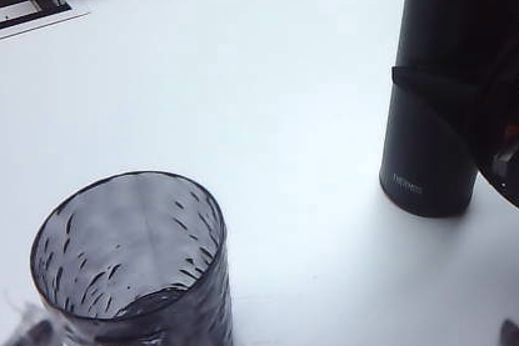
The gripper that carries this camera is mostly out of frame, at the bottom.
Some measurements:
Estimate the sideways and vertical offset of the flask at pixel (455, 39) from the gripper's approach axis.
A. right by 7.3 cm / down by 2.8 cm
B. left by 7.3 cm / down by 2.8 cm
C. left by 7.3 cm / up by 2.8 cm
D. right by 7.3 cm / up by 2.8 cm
A
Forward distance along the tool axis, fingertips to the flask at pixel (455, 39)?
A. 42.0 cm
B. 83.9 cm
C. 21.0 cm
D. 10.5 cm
C
